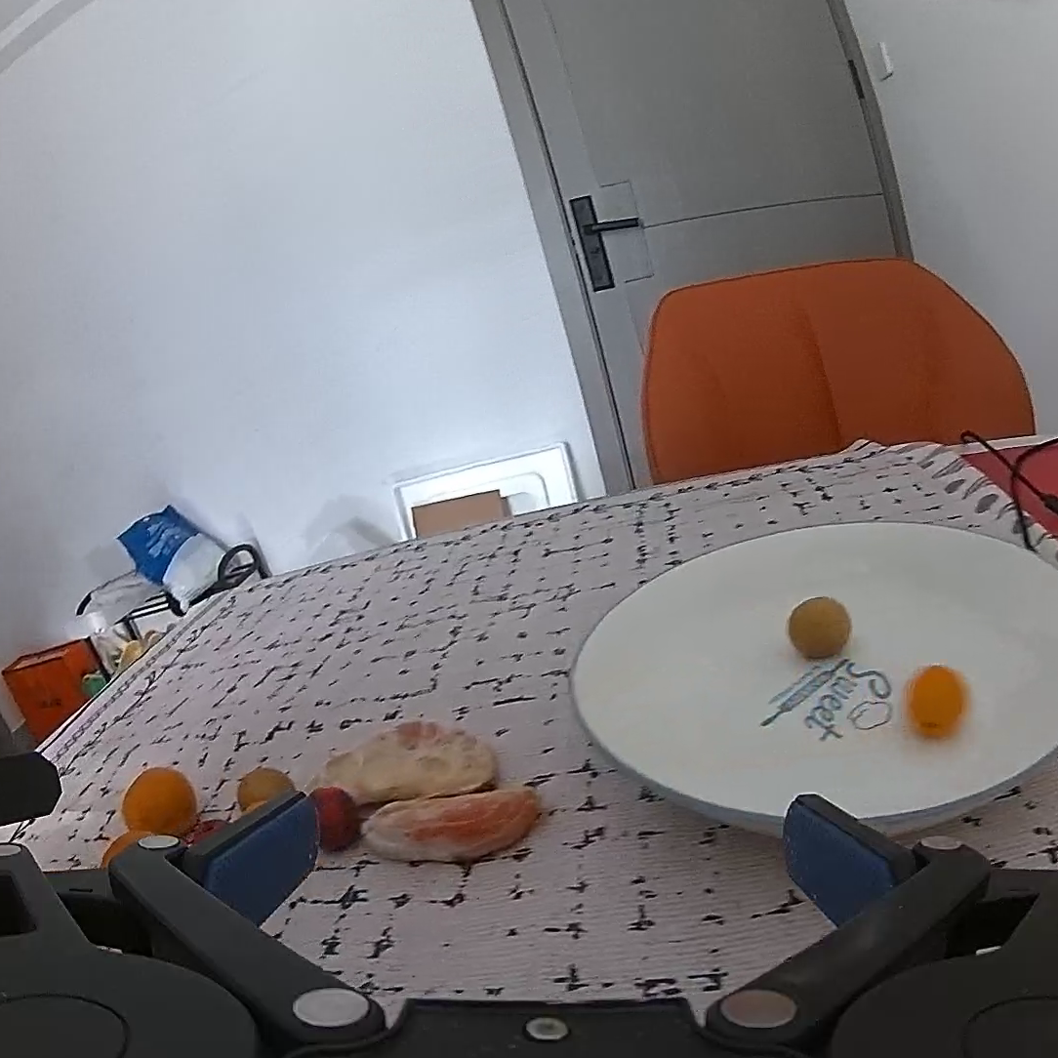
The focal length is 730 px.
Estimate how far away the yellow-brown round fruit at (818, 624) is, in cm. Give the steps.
True span ≈ 2.6 cm
Opposite edges: (812, 598), (826, 657)
Apparent span = √((826 − 812)² + (657 − 598)²) = 61 px
Depth = focal length × true span ÷ apparent span = 730 × 2.6 ÷ 61 = 31.1 cm
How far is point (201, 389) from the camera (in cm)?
180.8
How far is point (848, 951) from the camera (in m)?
0.064
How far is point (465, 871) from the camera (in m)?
0.250
